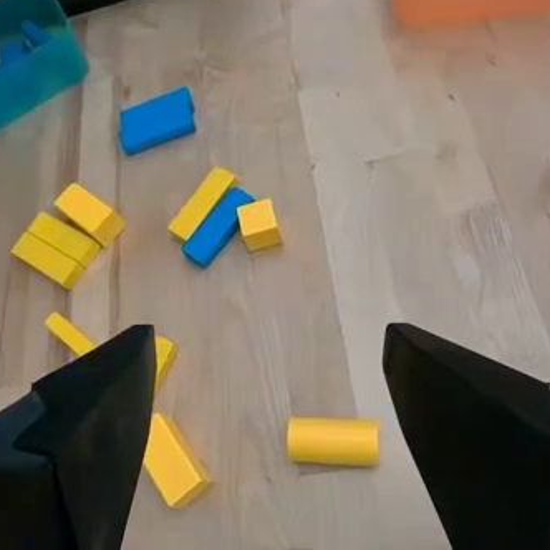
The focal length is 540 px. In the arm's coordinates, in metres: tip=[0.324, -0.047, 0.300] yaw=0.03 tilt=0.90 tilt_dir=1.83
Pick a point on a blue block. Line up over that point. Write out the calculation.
Blue block: pixel (217, 227)
Going straight down, the gripper lands at: (359, 489)
Error right in the image ≈ -0.094 m
Error up in the image ≈ 0.210 m
Image right, in the arm's axes = (cos(yaw), sin(yaw)) = (cos(0.03), sin(0.03)) = (1.000, 0.030)
Image up, in the arm's axes = (-sin(yaw), cos(yaw)) = (-0.030, 1.000)
Move = error right * image right + error up * image up = -0.094 * (1.000, 0.030) + 0.210 * (-0.030, 1.000) = (-0.100, 0.207) m
New position = tip + move = (0.324, -0.047) + (-0.100, 0.207) = (0.224, 0.160) m
Distance to move = sqrt((-0.100)^2 + 0.207^2) = 0.230 m
Lined up already (within 0.02 m)? 0.230 >= 0.02, so no
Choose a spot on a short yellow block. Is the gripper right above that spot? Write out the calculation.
Short yellow block: pixel (82, 207)
Going straight down, the gripper lands at: (359, 489)
Error right in the image ≈ -0.221 m
Error up in the image ≈ 0.243 m
Image right, in the arm's axes = (cos(yaw), sin(yaw)) = (cos(0.03), sin(0.03)) = (1.000, 0.030)
Image up, in the arm's axes = (-sin(yaw), cos(yaw)) = (-0.030, 1.000)
Move = error right * image right + error up * image up = -0.221 * (1.000, 0.030) + 0.243 * (-0.030, 1.000) = (-0.228, 0.236) m
New position = tip + move = (0.324, -0.047) + (-0.228, 0.236) = (0.096, 0.189) m
Distance to move = sqrt((-0.228)^2 + 0.236^2) = 0.328 m
Lined up (within 0.02 m)? 0.328 >= 0.02, so no
